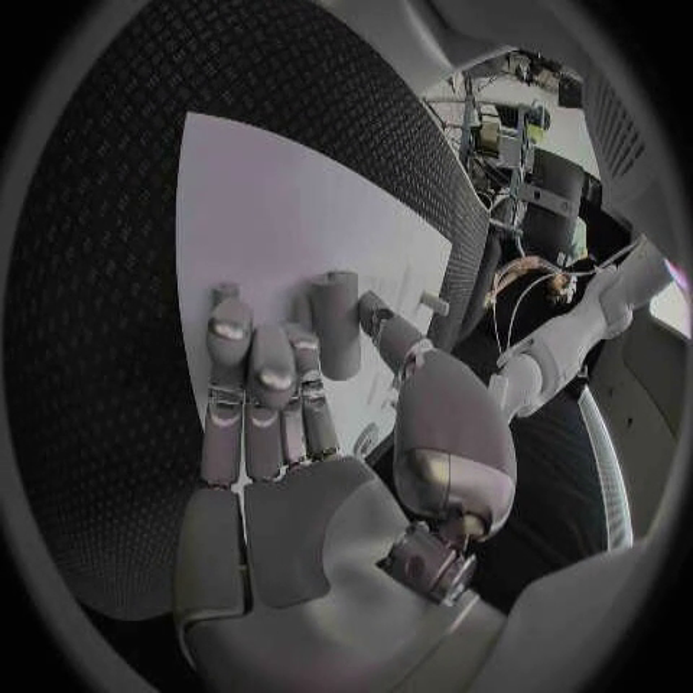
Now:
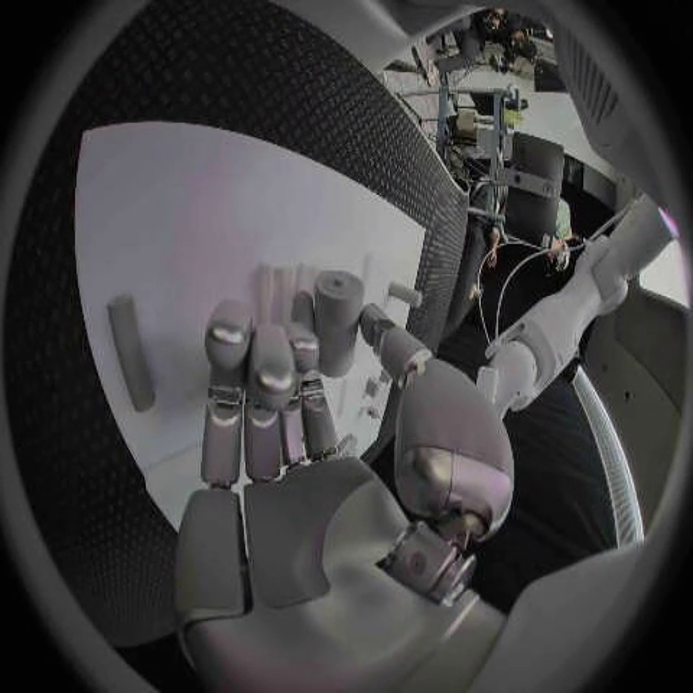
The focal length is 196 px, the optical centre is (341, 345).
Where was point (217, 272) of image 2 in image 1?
[298, 271]
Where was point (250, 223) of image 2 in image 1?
[327, 233]
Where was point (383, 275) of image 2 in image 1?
[415, 283]
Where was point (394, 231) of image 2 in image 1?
[427, 246]
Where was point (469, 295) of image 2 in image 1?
[483, 304]
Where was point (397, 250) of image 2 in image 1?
[428, 262]
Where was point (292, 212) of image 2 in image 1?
[357, 228]
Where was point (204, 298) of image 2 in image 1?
[285, 292]
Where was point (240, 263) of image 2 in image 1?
[316, 266]
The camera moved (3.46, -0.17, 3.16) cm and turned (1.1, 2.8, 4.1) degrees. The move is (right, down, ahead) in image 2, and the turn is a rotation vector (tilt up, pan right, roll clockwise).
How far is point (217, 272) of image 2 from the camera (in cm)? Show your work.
Same point in image 1: (298, 271)
Lens distortion: too large to triangulate
Estimated depth ≈ 10.0 cm
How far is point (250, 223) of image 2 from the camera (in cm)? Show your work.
Same point in image 1: (327, 233)
Lens distortion: too large to triangulate
Estimated depth ≈ 10.5 cm
